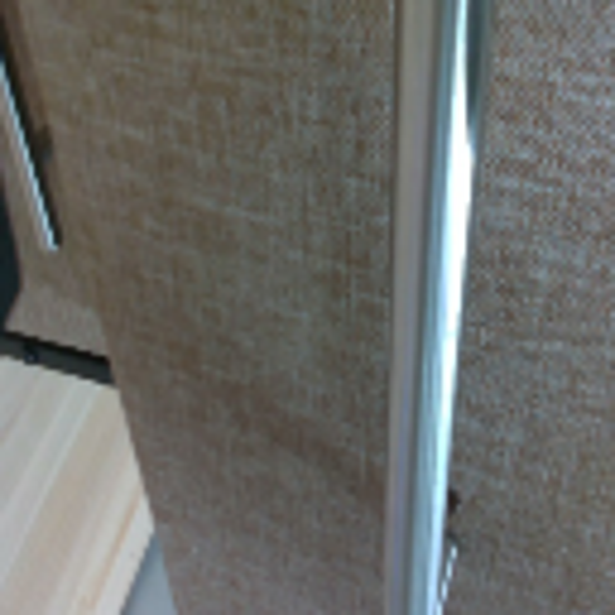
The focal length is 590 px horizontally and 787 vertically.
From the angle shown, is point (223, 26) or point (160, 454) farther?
point (160, 454)

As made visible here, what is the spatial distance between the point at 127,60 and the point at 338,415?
0.305ft

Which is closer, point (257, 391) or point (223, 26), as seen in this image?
point (223, 26)

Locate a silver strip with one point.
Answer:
(430, 290)

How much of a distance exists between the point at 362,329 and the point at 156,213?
6.1 cm

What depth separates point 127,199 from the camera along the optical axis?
0.164 m

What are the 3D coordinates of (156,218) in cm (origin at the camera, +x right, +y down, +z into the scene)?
(-4.2, -1.8, 16.4)

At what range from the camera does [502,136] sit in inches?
5.04

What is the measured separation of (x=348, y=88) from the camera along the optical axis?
0.131 m

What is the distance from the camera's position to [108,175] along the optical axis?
0.163 meters

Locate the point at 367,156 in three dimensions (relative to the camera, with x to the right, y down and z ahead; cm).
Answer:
(1.4, -2.6, 13.7)

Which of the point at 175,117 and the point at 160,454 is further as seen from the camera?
the point at 160,454

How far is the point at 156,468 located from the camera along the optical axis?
0.218 meters

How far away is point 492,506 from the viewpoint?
0.581 ft

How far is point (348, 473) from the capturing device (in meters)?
0.187

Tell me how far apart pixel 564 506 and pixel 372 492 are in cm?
5.5

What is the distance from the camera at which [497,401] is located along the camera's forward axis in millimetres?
159

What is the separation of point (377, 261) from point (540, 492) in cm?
7.1
